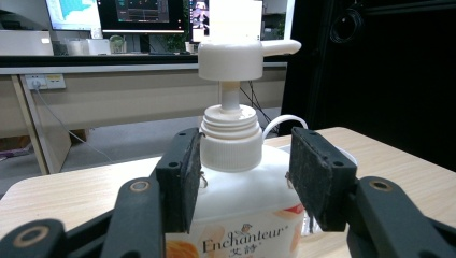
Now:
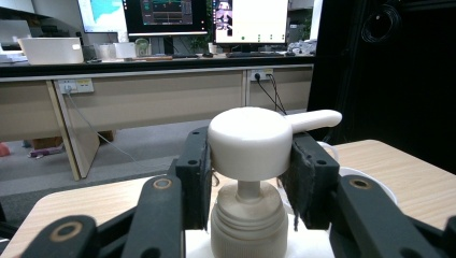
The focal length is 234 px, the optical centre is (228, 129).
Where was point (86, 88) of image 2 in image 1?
[57, 84]
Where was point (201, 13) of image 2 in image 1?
[178, 13]
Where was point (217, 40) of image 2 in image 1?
[194, 39]
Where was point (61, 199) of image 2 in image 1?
[38, 183]
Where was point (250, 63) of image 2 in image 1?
hidden
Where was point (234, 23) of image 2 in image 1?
[211, 22]
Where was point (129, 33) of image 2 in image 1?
[103, 30]
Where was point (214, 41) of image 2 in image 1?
[191, 40]
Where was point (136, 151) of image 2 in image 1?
[110, 151]
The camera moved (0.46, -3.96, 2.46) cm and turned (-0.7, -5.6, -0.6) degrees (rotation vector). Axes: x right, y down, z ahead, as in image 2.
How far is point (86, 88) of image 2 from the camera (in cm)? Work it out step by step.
Match in image 1: (57, 84)
Lens distortion: small
Without the rotation = (57, 84) rotated by (0.7, 5.6, 0.6) degrees = (90, 82)
Shift in y = 82 - 88 = -6 px, too small to triangulate
Depth by eye ≈ 141.8 cm
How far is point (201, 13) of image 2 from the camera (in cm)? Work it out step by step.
Match in image 1: (178, 13)
Lens distortion: small
Without the rotation = (178, 13) rotated by (0.7, 5.6, 0.6) degrees = (202, 11)
Shift in y = 11 - 13 = -2 px, too small to triangulate
Depth by eye ≈ 183.5 cm
